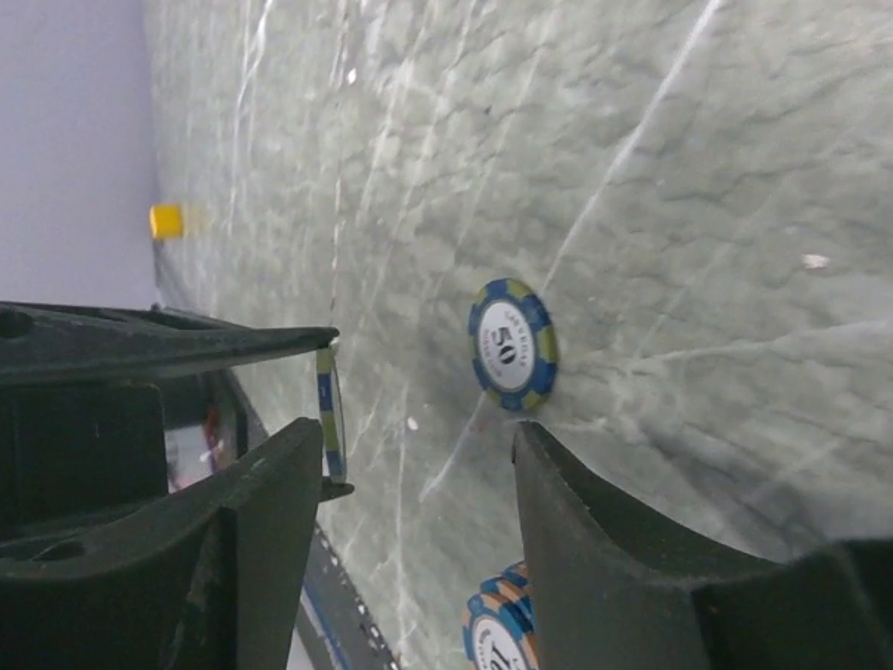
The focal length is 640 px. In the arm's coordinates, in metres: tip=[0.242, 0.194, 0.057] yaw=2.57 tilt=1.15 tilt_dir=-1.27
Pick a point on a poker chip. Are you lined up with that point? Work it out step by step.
Poker chip: at (509, 318)
Going straight down, the gripper lands at: (576, 399)
Gap right in the image ≈ -0.027 m
Gap up in the image ≈ 0.017 m
Image right, in the arm's axes = (cos(yaw), sin(yaw)) = (cos(2.57), sin(2.57)) = (-0.841, 0.541)
Image up, in the arm's axes = (-sin(yaw), cos(yaw)) = (-0.541, -0.841)
Move = gap right × image right + gap up × image up = -0.027 × (-0.841, 0.541) + 0.017 × (-0.541, -0.841) = (0.014, -0.029) m
New position = tip + move = (0.242, 0.194) + (0.014, -0.029) = (0.256, 0.165) m
Length of the move = √(0.014² + (-0.029)²) = 0.032 m
Lined up (within 0.02 m)? 0.032 ≥ 0.02, so no
